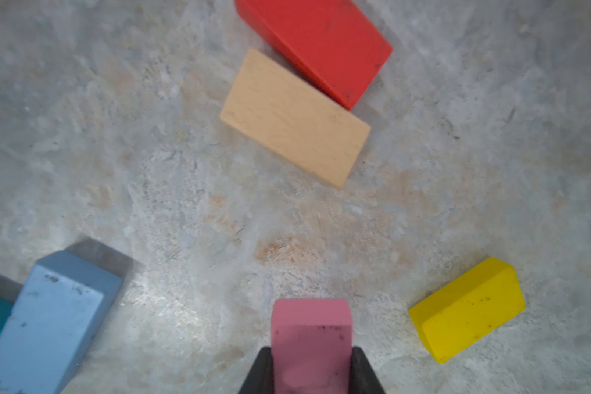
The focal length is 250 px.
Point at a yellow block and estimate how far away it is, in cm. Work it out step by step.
Location: (480, 300)
Opposite edges: (421, 339), (516, 277)
Size in pixels = √((516 − 421)² + (339 − 277)²) = 113 px
Actual size ≈ 6.3 cm
Depth = focal length × actual size ÷ size in pixels = 250 × 6.3 ÷ 113 = 13.9 cm
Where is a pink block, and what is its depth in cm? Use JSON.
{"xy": [311, 325], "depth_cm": 8.3}
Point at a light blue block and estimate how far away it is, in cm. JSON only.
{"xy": [68, 292], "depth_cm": 10.5}
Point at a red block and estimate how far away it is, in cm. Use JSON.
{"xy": [323, 33], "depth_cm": 10.2}
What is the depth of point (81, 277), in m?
0.11
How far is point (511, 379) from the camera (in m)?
0.18
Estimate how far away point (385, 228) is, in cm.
13.9
